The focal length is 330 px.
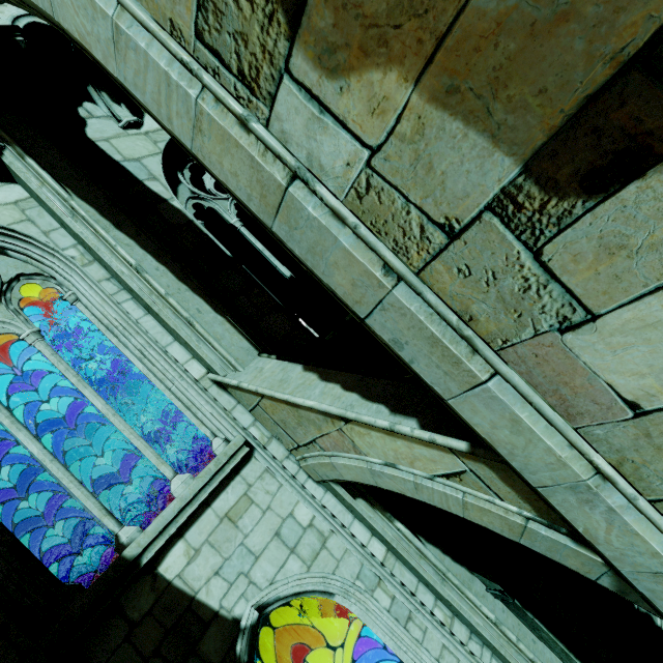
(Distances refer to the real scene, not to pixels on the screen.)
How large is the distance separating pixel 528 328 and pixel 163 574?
4.82 meters

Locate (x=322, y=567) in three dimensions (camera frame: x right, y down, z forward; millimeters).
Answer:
(-127, 3410, 4797)

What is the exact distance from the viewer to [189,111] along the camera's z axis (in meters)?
2.29

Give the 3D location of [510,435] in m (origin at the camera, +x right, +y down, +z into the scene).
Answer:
(1.24, 0.73, 2.31)

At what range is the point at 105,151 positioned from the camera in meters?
5.90

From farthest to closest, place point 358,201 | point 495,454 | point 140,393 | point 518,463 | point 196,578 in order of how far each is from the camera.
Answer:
point 140,393 > point 196,578 > point 495,454 > point 518,463 > point 358,201

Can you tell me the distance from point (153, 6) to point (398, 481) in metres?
4.45

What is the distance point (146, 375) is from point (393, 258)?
4.64 m

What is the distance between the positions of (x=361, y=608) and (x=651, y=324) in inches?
207

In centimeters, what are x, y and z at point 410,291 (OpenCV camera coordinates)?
(52, -26, 216)

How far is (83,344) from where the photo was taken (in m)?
9.05

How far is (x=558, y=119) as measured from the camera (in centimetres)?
134

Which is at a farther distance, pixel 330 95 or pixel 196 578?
pixel 196 578

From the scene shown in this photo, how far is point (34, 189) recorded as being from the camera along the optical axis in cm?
506

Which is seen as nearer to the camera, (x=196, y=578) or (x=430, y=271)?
(x=430, y=271)

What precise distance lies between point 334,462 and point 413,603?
2.73 meters

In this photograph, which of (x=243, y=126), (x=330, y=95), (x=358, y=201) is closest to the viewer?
(x=330, y=95)

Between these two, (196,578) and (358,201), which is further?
(196,578)

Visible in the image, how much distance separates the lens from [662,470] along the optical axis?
1919 mm

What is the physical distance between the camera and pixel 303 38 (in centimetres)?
170

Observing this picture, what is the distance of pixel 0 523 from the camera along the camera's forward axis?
3.78 meters

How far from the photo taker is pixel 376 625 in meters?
4.86

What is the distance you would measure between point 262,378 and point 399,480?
7.20 ft
